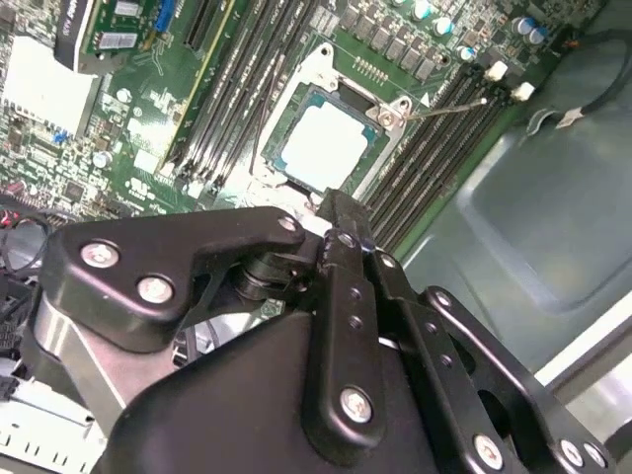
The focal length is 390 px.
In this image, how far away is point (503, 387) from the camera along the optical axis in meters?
0.099

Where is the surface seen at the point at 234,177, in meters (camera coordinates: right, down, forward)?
(-0.053, -0.038, 0.259)

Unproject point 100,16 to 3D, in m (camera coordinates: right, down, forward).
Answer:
(-0.088, -0.090, 0.159)

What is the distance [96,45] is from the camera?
0.548 feet

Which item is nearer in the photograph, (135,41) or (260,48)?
(135,41)

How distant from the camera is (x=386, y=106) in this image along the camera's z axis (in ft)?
0.771

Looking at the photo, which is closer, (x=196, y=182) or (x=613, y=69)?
(x=613, y=69)

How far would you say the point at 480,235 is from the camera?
0.721ft

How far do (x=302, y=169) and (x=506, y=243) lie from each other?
126 millimetres

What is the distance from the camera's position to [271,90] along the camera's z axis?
234mm

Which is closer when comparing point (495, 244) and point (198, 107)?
point (495, 244)

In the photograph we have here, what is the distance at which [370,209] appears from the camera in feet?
0.875

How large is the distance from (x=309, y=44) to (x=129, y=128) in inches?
4.89

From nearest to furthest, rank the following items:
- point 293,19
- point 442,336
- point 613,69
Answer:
point 442,336, point 613,69, point 293,19

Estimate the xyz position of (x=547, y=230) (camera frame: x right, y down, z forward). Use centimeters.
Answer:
(10.7, -0.2, 17.7)

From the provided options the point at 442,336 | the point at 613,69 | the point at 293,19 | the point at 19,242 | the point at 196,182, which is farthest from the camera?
the point at 19,242

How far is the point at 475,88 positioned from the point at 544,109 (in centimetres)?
4.0

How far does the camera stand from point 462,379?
3.22 inches

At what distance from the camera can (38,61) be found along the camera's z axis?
22.2 cm

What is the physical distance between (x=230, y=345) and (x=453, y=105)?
217 mm

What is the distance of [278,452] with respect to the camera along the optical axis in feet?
0.185

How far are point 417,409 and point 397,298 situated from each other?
0.110 ft

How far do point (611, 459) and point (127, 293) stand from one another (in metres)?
0.105
